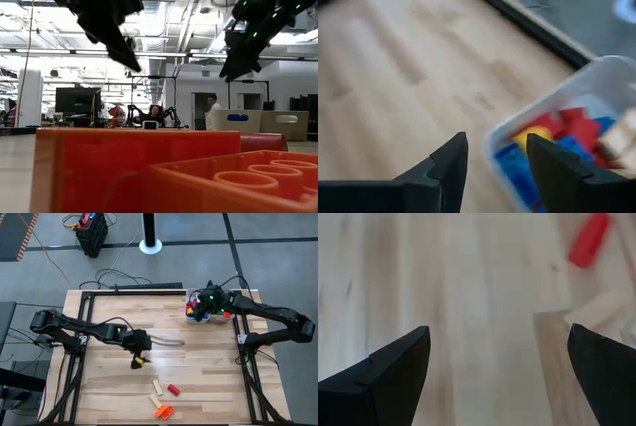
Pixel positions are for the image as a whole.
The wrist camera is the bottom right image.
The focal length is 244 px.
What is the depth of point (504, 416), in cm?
21.9
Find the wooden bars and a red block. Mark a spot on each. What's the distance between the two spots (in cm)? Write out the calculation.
Wooden bars: pixel (600, 311), depth ≈ 26.2 cm
Red block: pixel (590, 238), depth ≈ 25.7 cm
Difference across the image ≈ 7.9 cm
Depth difference = 26.2 - 25.7 = 0.5 cm
Straight-line distance = sqrt(difference across the image^2 + depth difference^2) = sqrt(7.9^2 + 0.5^2) = 7.9 cm
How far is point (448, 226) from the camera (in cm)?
27.3
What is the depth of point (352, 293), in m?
0.237
